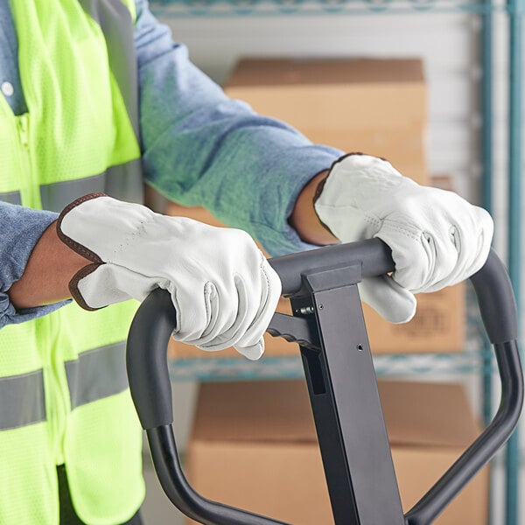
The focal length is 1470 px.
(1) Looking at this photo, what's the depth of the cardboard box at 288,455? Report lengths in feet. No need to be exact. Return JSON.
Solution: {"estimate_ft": 6}
